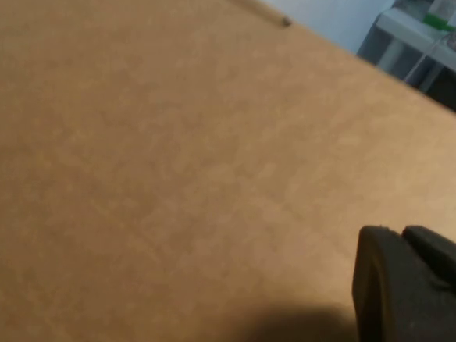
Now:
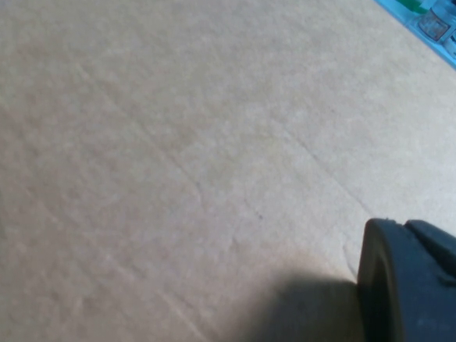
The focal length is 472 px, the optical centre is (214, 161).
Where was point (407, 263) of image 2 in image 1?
on the gripper
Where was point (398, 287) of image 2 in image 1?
on the gripper
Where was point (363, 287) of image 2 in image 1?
on the gripper
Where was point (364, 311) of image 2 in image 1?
on the gripper
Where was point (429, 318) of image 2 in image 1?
on the gripper
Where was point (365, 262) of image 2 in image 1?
on the gripper
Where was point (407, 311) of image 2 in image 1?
on the gripper
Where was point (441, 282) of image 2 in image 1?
on the gripper
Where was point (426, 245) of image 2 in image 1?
on the gripper
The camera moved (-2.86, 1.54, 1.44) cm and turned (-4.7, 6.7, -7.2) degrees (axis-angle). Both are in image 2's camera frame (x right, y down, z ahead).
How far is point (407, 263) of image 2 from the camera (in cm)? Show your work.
In image 1: it moves with the camera, so can't triangulate
Depth ~ 9.5 cm
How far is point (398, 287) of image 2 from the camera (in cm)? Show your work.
In image 1: it moves with the camera, so can't triangulate
Depth ~ 8.3 cm
